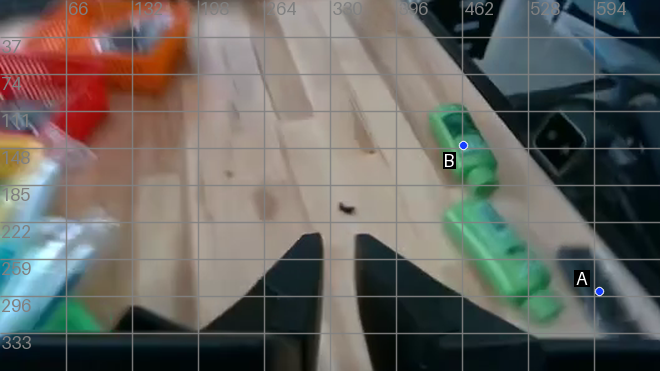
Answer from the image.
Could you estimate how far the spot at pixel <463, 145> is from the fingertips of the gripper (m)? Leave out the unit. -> 0.291
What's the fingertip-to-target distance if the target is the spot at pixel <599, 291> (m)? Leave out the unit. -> 0.283
